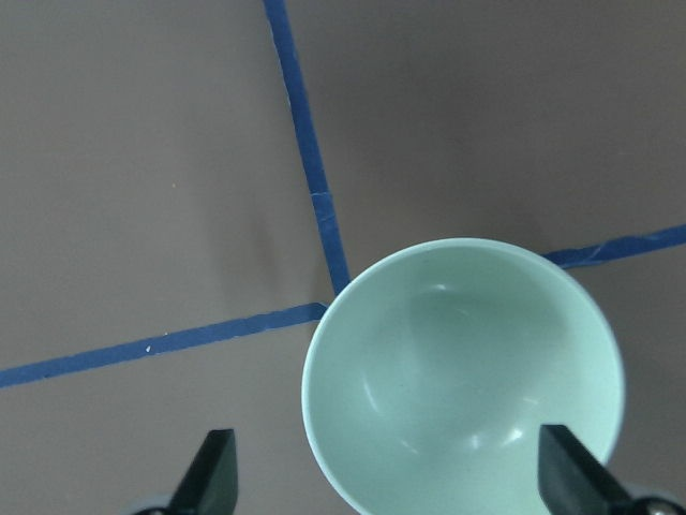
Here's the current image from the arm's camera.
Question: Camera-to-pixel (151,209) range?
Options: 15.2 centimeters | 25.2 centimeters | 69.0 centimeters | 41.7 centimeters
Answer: 25.2 centimeters

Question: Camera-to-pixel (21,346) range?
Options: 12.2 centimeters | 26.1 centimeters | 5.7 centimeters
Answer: 26.1 centimeters

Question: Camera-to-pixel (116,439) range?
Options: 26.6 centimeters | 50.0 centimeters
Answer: 26.6 centimeters

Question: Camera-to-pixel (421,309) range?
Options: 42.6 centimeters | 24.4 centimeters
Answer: 24.4 centimeters

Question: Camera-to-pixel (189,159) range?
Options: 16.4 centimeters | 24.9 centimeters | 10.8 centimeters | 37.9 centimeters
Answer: 24.9 centimeters

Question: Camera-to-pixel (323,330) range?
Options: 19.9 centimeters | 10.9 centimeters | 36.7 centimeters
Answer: 19.9 centimeters

